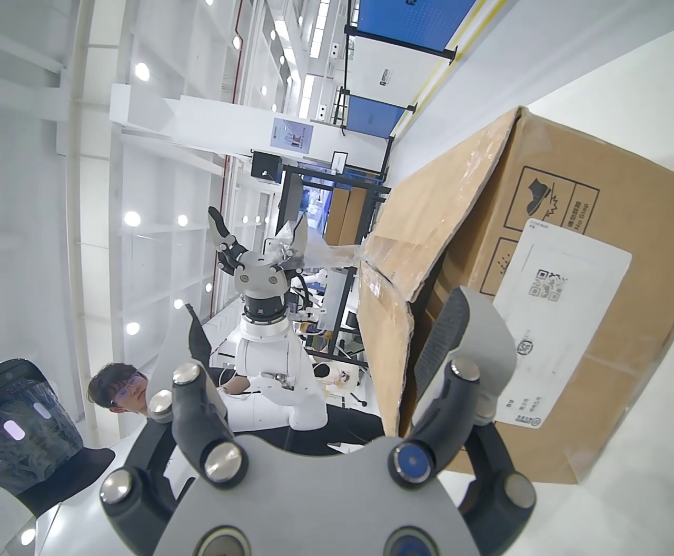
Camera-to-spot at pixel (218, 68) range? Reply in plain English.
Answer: Along the camera's viewing axis, the spot at pixel (218, 68) is 3972mm out.
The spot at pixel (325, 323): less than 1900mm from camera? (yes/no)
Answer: Yes
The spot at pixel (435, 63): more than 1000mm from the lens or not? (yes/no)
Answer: Yes
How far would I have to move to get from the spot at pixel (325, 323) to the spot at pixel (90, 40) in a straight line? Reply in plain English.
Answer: The spot at pixel (325, 323) and the spot at pixel (90, 40) are 4272mm apart.
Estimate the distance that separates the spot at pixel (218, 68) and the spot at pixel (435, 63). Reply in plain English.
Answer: The vector from the spot at pixel (218, 68) to the spot at pixel (435, 63) has a length of 3435mm.
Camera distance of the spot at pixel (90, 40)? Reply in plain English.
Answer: The camera depth at the spot at pixel (90, 40) is 2543mm.
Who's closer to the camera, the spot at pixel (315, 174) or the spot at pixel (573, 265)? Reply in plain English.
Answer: Measured from the camera, the closer of the spot at pixel (315, 174) and the spot at pixel (573, 265) is the spot at pixel (573, 265).
